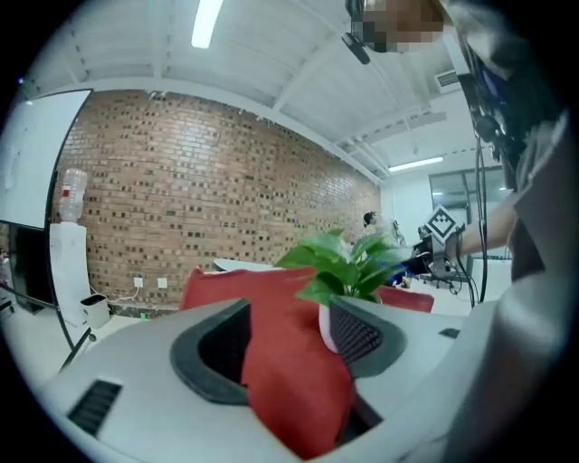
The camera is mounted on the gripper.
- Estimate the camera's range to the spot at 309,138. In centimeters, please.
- Close to 246.6 cm.
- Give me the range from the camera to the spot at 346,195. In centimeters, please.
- Roughly 308.6 cm from the viewpoint.
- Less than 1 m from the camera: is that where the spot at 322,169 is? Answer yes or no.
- No
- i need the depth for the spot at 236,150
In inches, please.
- The camera is 66.3 in from the spot at 236,150.
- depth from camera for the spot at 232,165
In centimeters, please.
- About 166.1 cm from the camera.
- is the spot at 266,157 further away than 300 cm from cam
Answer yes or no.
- No
